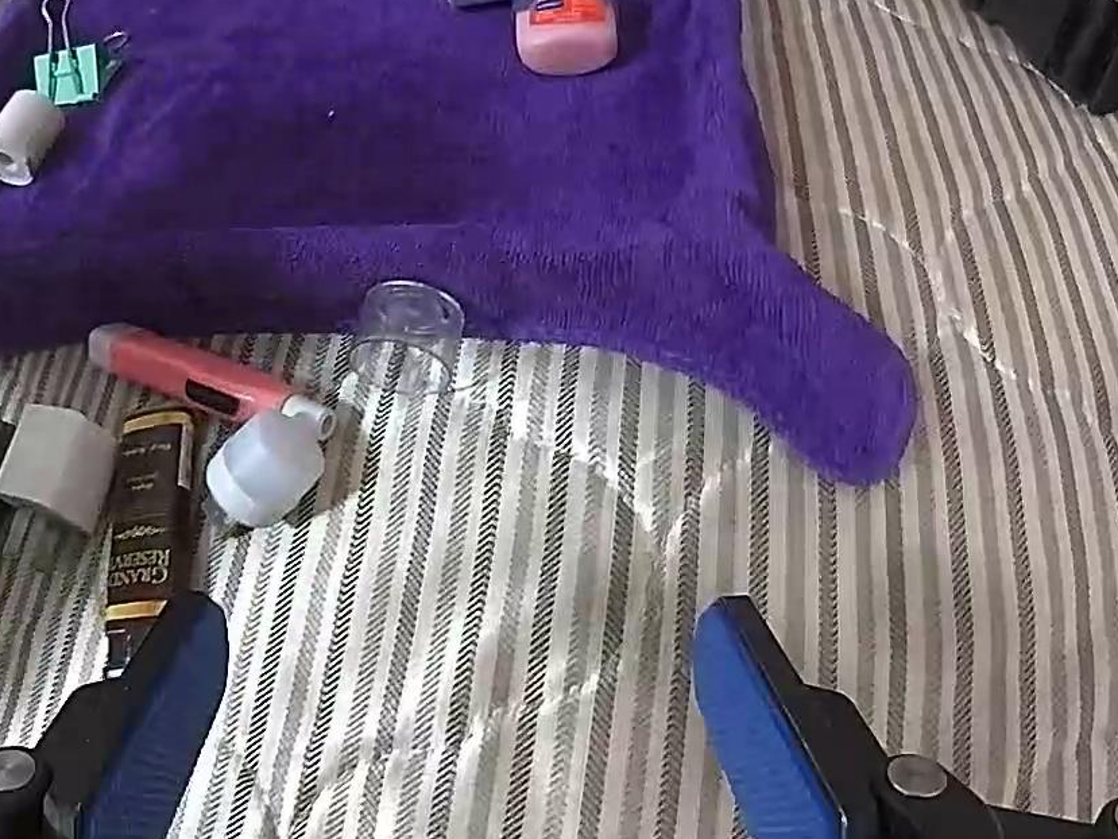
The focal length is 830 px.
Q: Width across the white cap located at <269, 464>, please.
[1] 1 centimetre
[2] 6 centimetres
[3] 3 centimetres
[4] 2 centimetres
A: 3
